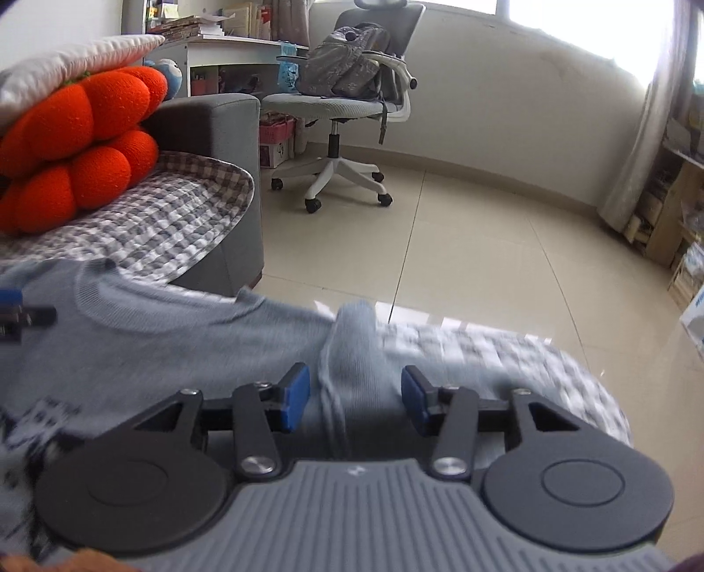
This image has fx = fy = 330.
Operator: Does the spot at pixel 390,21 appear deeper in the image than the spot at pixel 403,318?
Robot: yes
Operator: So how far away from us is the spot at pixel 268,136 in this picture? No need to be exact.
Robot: 1610 millimeters
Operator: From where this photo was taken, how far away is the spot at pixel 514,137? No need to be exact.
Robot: 1608 millimeters
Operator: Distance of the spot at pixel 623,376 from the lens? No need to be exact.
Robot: 697 millimeters
